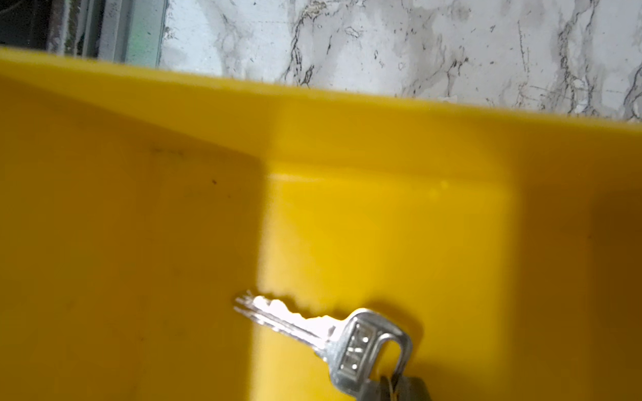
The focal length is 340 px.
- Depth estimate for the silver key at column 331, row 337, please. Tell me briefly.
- The silver key at column 331, row 337 is at a depth of 3.9 inches.
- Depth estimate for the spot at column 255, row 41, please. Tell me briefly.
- The spot at column 255, row 41 is at a depth of 10.3 inches.
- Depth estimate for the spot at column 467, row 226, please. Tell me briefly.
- The spot at column 467, row 226 is at a depth of 4.0 inches.
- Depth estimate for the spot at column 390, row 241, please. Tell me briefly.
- The spot at column 390, row 241 is at a depth of 4.0 inches.
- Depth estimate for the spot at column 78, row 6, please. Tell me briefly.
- The spot at column 78, row 6 is at a depth of 10.5 inches.
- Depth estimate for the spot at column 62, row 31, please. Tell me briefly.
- The spot at column 62, row 31 is at a depth of 10.4 inches.
